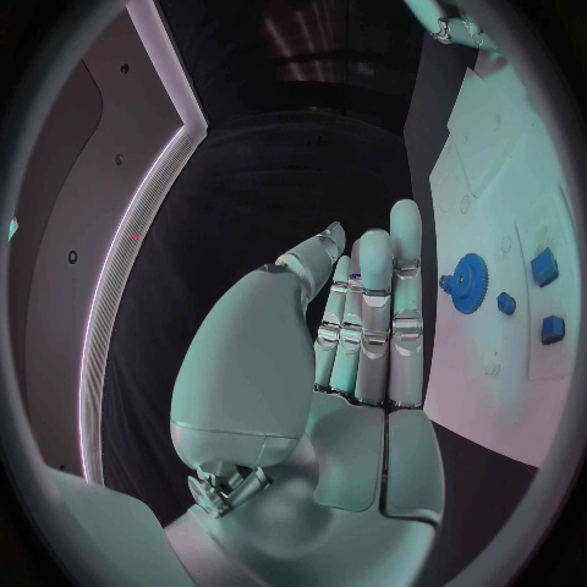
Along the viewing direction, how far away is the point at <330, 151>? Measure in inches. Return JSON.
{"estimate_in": 30.7}
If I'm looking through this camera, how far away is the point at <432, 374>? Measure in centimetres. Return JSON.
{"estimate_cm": 19.9}
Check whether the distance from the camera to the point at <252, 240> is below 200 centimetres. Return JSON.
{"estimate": true}
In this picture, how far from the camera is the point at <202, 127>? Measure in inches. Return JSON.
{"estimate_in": 48.1}
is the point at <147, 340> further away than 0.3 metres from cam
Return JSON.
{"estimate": true}
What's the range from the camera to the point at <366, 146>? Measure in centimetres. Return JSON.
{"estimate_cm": 74.6}
